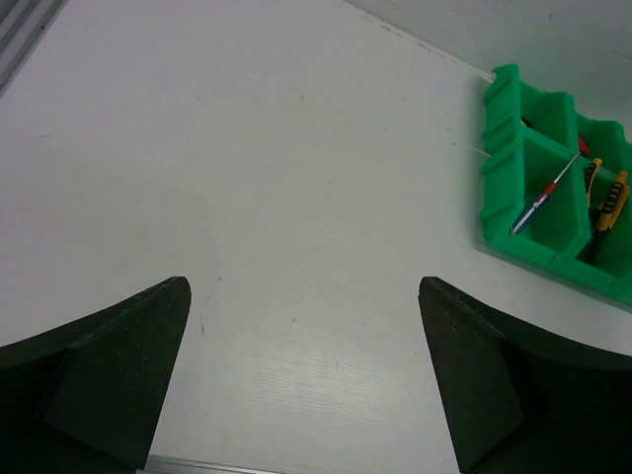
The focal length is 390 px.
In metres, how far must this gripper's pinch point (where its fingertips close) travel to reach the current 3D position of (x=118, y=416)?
0.075

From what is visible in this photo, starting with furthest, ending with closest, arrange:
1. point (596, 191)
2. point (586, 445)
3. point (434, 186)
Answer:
point (596, 191) → point (434, 186) → point (586, 445)

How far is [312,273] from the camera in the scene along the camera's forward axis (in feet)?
1.466

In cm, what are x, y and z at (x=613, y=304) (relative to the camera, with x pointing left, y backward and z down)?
(-47.9, -61.9, 10.1)

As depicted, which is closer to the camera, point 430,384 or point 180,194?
point 180,194

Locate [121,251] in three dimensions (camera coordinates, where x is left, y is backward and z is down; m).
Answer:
(0.195, -0.381, 0.009)

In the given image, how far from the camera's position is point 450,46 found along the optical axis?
0.684 meters

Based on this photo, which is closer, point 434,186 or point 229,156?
point 229,156

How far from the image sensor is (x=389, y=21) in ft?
2.164

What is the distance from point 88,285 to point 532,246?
548 mm

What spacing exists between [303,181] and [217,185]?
10.7cm

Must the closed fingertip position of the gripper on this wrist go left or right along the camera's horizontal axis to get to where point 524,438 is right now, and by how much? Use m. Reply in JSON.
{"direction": "right", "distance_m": 0.047}

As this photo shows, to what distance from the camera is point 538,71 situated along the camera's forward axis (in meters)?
0.699

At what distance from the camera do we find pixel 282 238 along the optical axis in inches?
17.68

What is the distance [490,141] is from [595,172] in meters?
0.164

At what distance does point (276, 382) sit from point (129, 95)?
36.3 centimetres

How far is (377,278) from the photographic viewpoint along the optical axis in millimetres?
476

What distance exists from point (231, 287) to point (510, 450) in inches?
13.85

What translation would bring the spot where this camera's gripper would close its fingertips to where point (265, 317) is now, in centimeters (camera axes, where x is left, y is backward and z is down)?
(5.1, -26.0, 6.3)

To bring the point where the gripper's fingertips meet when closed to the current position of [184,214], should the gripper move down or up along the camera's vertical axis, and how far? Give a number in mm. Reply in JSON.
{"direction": "up", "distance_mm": 46}

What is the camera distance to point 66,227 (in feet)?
1.215

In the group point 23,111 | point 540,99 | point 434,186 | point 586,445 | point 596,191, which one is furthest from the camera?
point 540,99

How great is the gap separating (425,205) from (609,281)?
1.024 feet

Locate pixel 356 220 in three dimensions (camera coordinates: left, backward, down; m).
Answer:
(-0.049, -0.495, -0.028)

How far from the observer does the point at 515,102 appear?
0.595m

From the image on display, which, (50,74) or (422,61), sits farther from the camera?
(422,61)

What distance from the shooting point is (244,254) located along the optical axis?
42.5 cm
